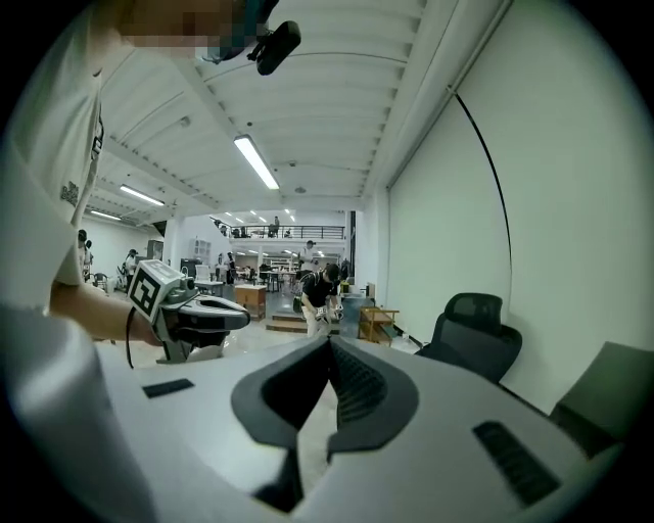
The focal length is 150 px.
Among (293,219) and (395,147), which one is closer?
(395,147)

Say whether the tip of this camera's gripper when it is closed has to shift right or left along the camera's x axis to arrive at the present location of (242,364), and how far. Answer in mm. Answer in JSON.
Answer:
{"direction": "left", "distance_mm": 34}

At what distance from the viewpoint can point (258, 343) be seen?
2.186 metres

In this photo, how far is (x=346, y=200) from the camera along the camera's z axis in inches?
135.32

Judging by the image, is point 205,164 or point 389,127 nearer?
point 389,127

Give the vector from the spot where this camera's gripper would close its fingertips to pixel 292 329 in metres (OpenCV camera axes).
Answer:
(-0.713, 1.258, 2.678)

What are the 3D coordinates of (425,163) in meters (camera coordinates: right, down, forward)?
(0.966, -0.989, 1.264)

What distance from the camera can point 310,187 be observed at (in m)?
3.065

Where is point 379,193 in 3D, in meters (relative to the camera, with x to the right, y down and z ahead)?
(0.822, -1.131, 2.384)

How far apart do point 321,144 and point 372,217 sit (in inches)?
57.52

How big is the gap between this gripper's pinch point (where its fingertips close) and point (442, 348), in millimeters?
996

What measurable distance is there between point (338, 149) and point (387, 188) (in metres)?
1.015

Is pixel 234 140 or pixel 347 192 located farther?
pixel 347 192

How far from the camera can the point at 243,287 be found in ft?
10.441

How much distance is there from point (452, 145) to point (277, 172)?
8.599 ft

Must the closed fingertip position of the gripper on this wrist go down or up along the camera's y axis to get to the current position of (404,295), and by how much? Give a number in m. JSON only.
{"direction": "down", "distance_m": 0.373}

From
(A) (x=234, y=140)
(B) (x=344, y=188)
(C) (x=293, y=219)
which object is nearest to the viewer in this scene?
(A) (x=234, y=140)

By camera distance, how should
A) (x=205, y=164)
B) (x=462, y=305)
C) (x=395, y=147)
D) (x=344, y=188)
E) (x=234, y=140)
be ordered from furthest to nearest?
(x=344, y=188) → (x=205, y=164) → (x=395, y=147) → (x=234, y=140) → (x=462, y=305)

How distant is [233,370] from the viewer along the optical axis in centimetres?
5.2

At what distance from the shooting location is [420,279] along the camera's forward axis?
1442 millimetres

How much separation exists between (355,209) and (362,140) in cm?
175.5

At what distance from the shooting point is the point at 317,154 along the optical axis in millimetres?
2070

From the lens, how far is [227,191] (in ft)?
9.901

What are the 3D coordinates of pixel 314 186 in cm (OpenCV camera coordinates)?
(-33.5, -157.4, 303.8)

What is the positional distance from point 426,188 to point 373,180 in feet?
4.235

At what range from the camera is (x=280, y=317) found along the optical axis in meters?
3.109

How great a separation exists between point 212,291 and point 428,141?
5023 millimetres
